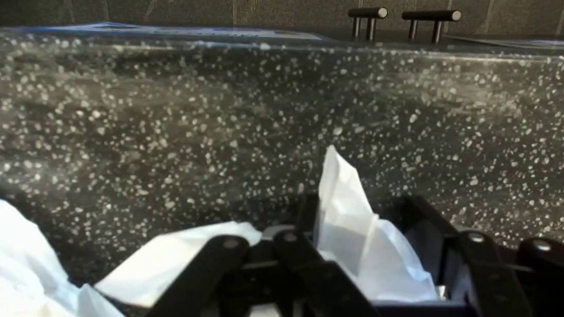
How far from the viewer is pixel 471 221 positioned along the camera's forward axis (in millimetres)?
169

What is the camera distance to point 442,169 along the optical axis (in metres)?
0.159

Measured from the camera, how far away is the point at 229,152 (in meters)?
0.154

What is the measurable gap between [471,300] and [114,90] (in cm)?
13.6

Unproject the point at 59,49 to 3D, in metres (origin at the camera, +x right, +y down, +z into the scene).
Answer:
(-0.079, -0.039, 0.138)

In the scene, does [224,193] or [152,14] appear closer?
[224,193]

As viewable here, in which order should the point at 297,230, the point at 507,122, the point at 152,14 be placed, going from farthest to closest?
the point at 152,14, the point at 507,122, the point at 297,230

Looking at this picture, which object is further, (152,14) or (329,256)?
(152,14)

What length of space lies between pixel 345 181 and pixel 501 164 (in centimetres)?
6.8

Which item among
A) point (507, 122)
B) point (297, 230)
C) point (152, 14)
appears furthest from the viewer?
point (152, 14)

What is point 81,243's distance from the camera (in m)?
0.168

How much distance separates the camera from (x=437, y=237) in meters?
0.138

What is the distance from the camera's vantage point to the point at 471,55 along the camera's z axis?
14.2 centimetres

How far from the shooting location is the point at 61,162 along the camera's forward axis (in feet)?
0.504

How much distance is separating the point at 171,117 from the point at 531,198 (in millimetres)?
158

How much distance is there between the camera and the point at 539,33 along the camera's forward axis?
927 millimetres

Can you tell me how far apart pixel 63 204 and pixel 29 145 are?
0.088 ft

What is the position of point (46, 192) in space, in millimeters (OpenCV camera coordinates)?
(-97, 14, 158)

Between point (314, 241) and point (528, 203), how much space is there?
99 mm

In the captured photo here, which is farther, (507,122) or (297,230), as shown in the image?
(507,122)

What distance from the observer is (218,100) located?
0.146 metres

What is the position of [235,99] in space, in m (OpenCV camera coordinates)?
(-0.018, -0.023, 0.146)

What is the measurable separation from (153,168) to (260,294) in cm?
7.2
